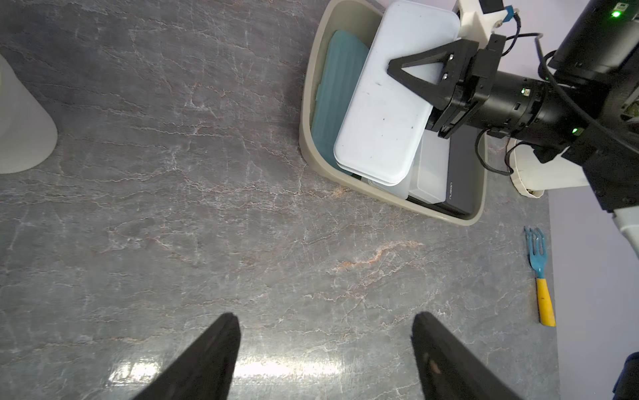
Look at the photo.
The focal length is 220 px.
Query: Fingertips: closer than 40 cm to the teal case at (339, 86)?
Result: yes
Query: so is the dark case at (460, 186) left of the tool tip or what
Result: no
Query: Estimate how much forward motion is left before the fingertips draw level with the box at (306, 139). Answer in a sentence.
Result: Moving straight along its axis, the tool tip reaches the level of the box at (306, 139) after 19.1 cm.
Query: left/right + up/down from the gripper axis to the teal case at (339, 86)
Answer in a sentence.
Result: To center the teal case at (339, 86) on the tool axis, the gripper moves 2.6 cm right and 7.4 cm up.
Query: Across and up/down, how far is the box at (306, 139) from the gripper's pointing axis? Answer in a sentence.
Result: To line the gripper up with the box at (306, 139) in its own frame, it should move 1.7 cm left and 2.8 cm up.
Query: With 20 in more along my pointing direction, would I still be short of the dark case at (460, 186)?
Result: no
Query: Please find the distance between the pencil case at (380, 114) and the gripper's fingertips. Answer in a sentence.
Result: Measured from the fingertips, the pencil case at (380, 114) is 22.0 cm away.
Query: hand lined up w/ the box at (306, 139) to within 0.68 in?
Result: no
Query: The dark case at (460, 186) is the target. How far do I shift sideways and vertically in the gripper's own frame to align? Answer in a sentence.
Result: Aligning the claw with the dark case at (460, 186) in the end effector's frame takes 23.2 cm right and 6.8 cm down.
